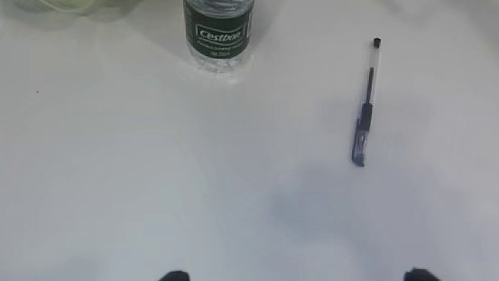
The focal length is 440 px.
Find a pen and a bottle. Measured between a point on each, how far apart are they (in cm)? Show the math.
Pen: at (364, 122), depth: about 42.8 cm
Bottle: at (217, 7), depth: about 35.3 cm
Gap in the image plane: about 15.1 cm
Depth gap = 42.8 - 35.3 = 7.5 cm
Distance = sqrt(gap in the image plane^2 + depth gap^2) = sqrt(15.1^2 + 7.5^2) = 16.9 cm
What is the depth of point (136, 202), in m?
0.374
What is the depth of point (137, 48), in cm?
42.9
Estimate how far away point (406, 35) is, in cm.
48.4
